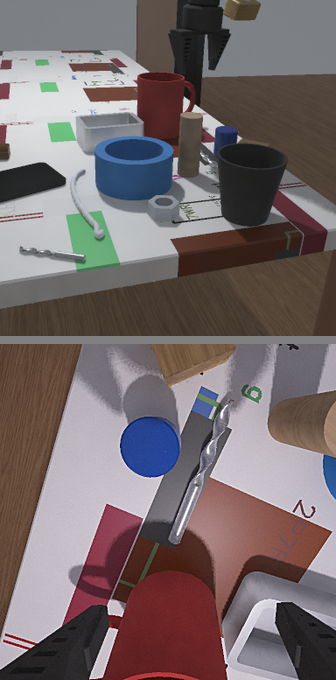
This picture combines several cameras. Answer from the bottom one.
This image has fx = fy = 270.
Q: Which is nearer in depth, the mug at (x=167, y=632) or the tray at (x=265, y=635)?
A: the mug
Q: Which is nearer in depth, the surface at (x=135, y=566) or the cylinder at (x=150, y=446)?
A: the cylinder at (x=150, y=446)
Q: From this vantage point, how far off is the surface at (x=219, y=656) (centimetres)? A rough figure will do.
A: 17 centimetres
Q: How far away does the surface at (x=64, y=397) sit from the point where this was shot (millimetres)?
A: 985 millimetres
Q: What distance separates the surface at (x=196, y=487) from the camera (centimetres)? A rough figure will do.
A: 20 centimetres
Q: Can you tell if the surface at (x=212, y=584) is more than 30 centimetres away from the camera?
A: nope
